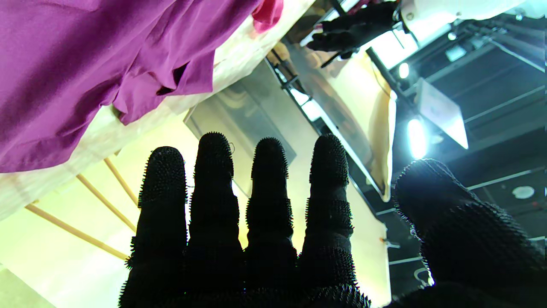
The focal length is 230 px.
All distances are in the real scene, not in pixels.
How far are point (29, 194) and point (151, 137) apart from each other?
298 millimetres

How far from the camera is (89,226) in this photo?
49.8 centimetres

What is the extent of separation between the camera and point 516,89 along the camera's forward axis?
3235mm

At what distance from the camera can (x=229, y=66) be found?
0.64 meters

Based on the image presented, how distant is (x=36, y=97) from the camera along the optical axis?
0.649 feet

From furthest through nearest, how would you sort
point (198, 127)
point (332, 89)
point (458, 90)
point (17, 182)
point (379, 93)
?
point (458, 90) > point (379, 93) > point (332, 89) > point (198, 127) > point (17, 182)

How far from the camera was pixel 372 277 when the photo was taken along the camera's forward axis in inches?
40.30

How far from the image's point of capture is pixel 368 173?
158.6 cm

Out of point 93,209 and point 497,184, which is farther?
point 497,184

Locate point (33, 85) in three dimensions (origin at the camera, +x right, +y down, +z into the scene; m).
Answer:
(-0.198, -0.060, 0.192)

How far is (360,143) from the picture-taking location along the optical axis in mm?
1678

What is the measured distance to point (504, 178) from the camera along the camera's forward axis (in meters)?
2.83

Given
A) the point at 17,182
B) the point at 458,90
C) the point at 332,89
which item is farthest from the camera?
the point at 458,90

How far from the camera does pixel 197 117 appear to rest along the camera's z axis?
0.76 meters

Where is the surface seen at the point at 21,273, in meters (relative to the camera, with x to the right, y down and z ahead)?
(-0.437, 0.205, 0.400)

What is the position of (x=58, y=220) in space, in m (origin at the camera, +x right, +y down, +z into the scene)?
(-0.429, 0.128, 0.469)

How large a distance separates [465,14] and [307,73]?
1.37 meters

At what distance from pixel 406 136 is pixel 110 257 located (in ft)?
13.41

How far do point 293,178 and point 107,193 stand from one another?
0.65 meters

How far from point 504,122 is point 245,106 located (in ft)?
13.19

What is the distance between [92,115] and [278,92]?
848 millimetres

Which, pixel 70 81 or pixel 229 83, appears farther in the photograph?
pixel 229 83

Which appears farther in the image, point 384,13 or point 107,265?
point 107,265
